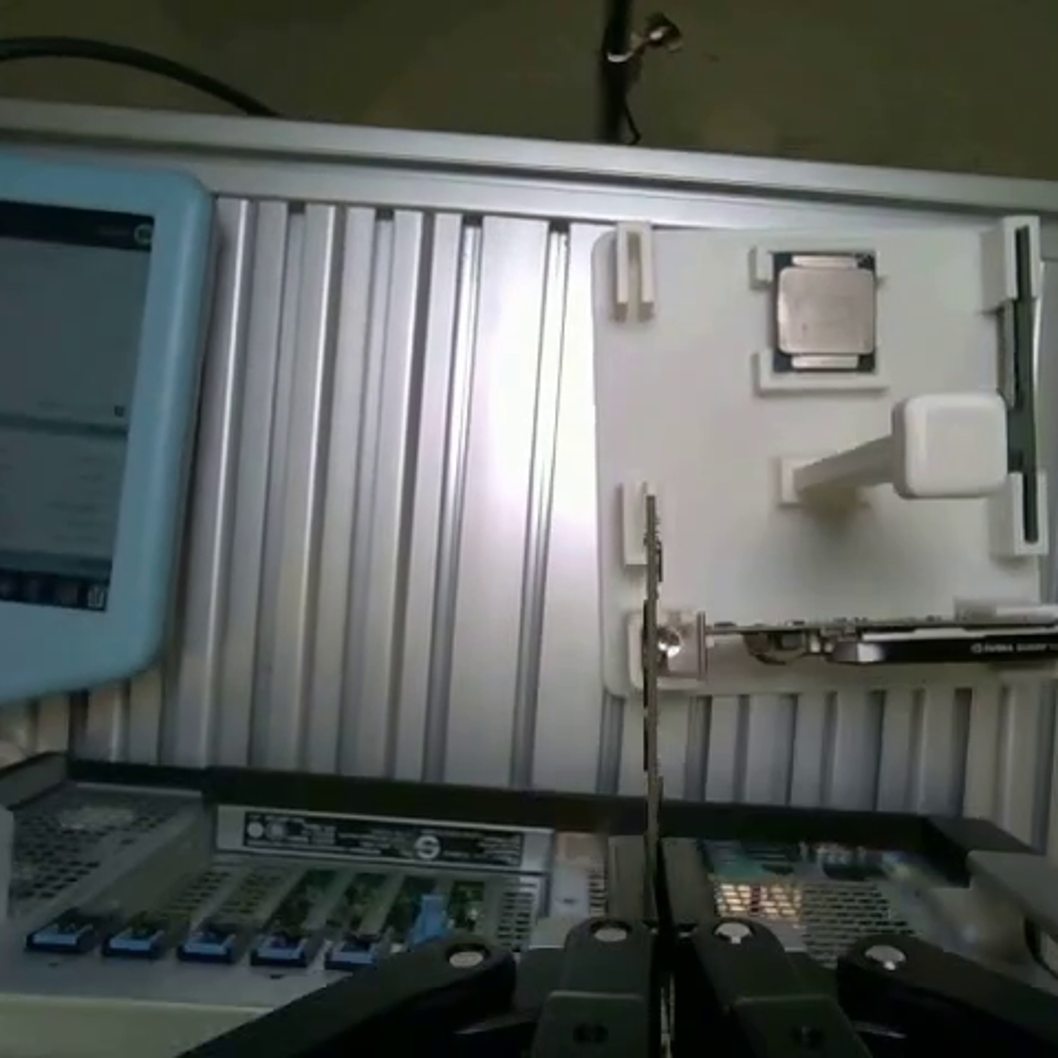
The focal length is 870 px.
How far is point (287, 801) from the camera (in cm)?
37.2
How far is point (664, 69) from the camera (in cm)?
127.0
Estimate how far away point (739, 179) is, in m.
0.394
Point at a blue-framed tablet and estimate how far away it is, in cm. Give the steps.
Pixel: (18, 419)
Endpoints: (48, 162), (48, 693)
Span in the image = 693 - 162 = 531 px
True span ≈ 21.6 cm
Distance from the camera = focal length × true span / span in the image = 870 × 21.6 / 531 = 35.4 cm
